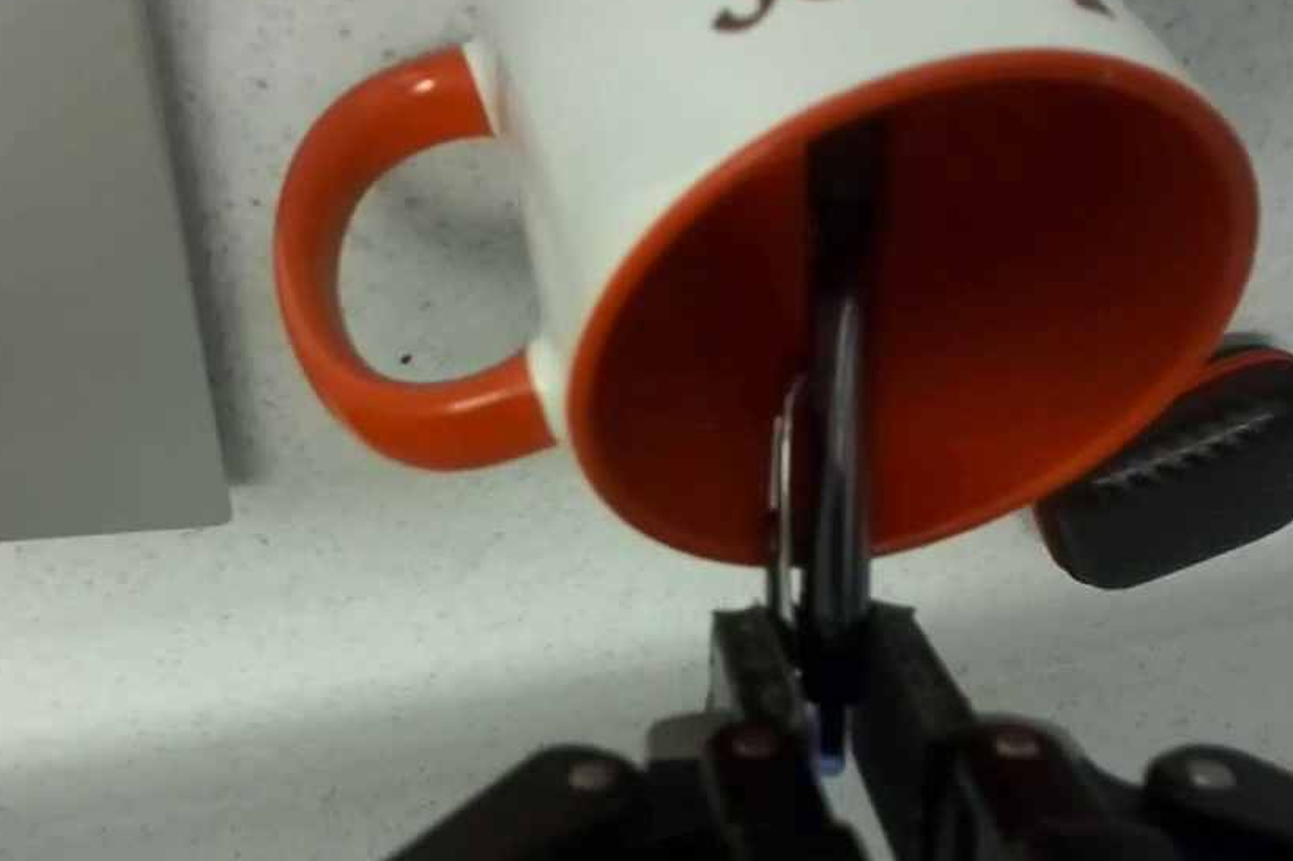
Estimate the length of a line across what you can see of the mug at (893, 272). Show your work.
True size ≈ 12.7 cm
Edges: (276, 272), (1248, 272)
Size in pixels = 1248 − 276 = 972 px
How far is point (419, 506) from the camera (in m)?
0.29
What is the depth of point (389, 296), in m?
0.24
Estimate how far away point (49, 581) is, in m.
0.29
